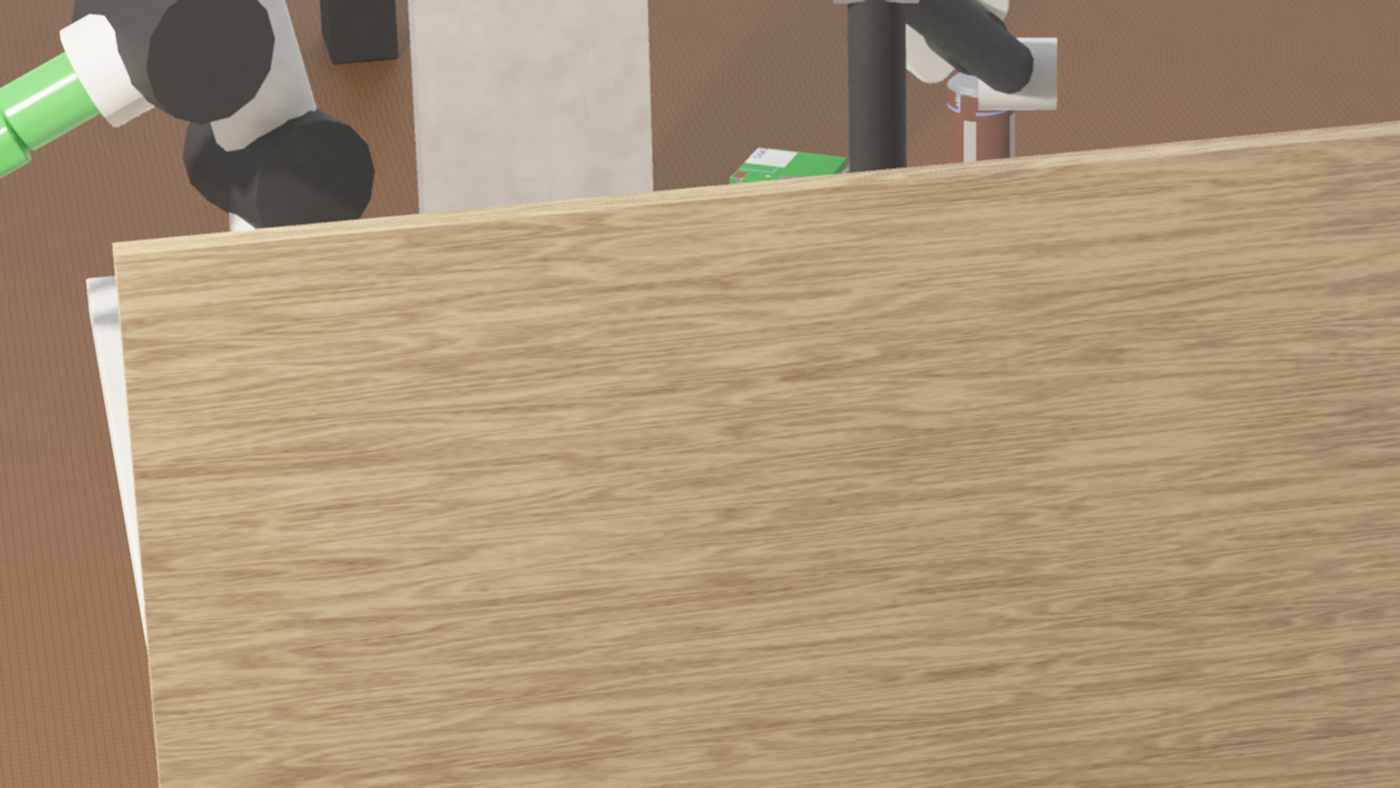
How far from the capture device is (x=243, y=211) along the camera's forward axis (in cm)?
335.4

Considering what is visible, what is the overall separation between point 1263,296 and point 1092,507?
17.1 centimetres

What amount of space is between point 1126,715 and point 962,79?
2.609 feet

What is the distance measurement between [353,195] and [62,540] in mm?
1861

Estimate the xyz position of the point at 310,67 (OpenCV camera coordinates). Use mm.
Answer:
(-578, -485, 6545)

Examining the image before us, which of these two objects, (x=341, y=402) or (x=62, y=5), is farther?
(x=62, y=5)

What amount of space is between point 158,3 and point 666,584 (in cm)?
66.4

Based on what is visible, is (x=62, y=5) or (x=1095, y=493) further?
(x=62, y=5)

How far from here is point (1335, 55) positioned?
6493mm

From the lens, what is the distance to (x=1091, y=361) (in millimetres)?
2723

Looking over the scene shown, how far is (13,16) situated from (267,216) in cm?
354.5

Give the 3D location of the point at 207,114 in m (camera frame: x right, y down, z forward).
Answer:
(-0.353, -0.200, 3.163)

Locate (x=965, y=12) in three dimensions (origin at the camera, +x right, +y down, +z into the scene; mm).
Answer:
(183, -262, 3033)

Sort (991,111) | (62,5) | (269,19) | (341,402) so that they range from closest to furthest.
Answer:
(341,402)
(269,19)
(991,111)
(62,5)

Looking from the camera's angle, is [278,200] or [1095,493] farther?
[278,200]

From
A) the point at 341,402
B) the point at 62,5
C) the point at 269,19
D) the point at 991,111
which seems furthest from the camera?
the point at 62,5

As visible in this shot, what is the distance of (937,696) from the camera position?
2801 millimetres

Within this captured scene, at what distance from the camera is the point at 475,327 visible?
2.63 m

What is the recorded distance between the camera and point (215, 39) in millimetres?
3145

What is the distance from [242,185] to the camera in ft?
10.95

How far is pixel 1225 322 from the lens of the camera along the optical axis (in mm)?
2730

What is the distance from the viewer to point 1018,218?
267.3 cm

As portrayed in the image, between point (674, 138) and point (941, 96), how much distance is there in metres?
0.41
